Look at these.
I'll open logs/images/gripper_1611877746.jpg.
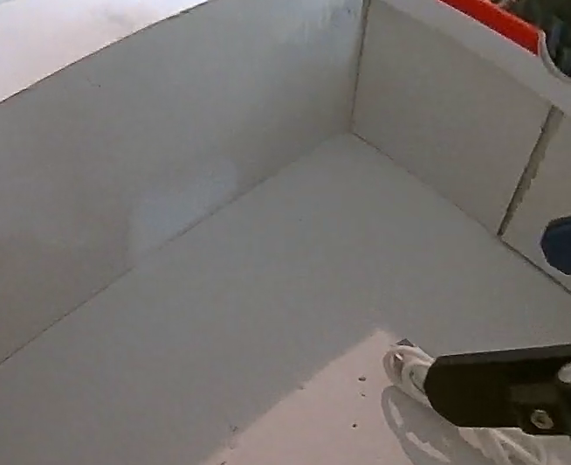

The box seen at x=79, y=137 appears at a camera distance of 0.219 m.
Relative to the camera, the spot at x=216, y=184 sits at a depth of 0.294 m.
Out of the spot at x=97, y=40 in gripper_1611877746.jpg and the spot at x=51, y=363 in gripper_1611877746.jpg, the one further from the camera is the spot at x=97, y=40 in gripper_1611877746.jpg.
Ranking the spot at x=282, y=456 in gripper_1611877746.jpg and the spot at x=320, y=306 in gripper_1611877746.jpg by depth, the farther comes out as the spot at x=320, y=306 in gripper_1611877746.jpg.
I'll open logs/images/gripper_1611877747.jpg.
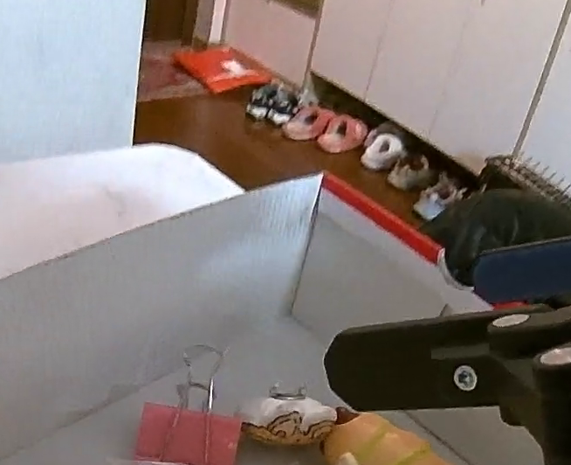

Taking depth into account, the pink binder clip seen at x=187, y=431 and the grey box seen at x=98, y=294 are 0.083 m apart.
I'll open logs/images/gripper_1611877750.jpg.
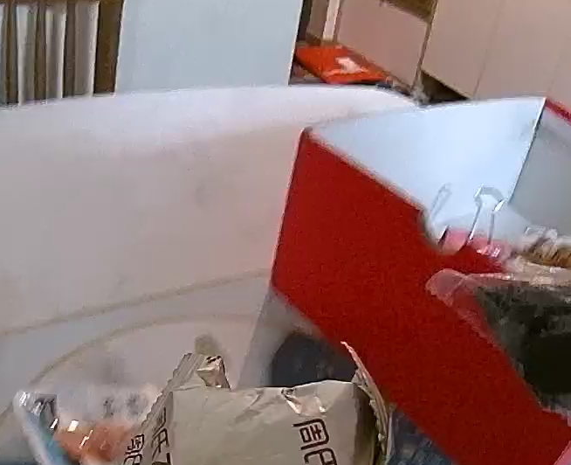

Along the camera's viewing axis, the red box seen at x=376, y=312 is 0.347 m out.
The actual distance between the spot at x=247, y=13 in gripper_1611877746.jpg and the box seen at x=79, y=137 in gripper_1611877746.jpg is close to 0.082 m.
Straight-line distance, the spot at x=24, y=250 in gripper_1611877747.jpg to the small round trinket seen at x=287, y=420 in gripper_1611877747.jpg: 0.246 m.
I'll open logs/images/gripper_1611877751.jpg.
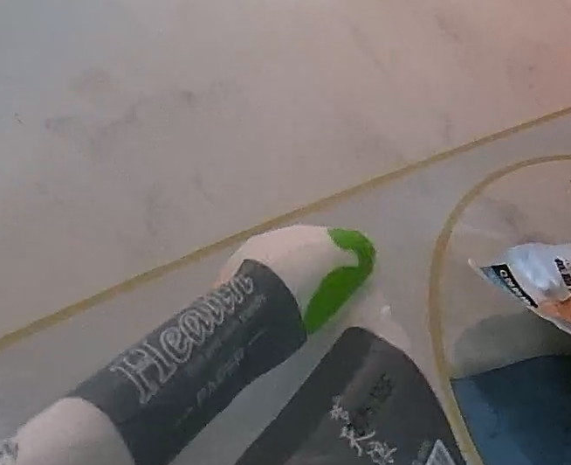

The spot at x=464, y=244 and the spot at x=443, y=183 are 0.036 m apart.
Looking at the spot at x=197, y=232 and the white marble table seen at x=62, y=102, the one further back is the white marble table seen at x=62, y=102.
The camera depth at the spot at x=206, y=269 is 0.216 m.
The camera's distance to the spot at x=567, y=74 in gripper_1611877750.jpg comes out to 2.156 m.
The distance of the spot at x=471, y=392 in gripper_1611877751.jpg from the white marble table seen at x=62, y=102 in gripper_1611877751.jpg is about 0.212 m.
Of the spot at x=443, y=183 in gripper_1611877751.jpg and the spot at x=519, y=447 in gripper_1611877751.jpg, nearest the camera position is the spot at x=519, y=447 in gripper_1611877751.jpg.
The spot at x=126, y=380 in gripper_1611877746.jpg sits 0.243 m from the camera.
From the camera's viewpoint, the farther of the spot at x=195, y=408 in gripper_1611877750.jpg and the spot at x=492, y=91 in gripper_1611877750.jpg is the spot at x=492, y=91 in gripper_1611877750.jpg.
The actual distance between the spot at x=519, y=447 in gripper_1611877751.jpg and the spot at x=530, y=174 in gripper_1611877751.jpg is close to 0.144 m.
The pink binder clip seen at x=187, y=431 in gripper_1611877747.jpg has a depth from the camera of 0.314 m.
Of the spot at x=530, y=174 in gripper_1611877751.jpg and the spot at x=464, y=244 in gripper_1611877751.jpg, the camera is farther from the spot at x=530, y=174 in gripper_1611877751.jpg.
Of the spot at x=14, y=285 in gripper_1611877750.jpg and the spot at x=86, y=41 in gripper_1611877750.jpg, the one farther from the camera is the spot at x=86, y=41 in gripper_1611877750.jpg.
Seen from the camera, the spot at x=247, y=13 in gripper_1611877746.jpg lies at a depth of 0.247 m.
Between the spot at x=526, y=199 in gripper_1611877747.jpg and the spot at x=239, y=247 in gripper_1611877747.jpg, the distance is 0.398 m.
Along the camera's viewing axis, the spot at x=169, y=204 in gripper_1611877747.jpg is 0.529 m out.
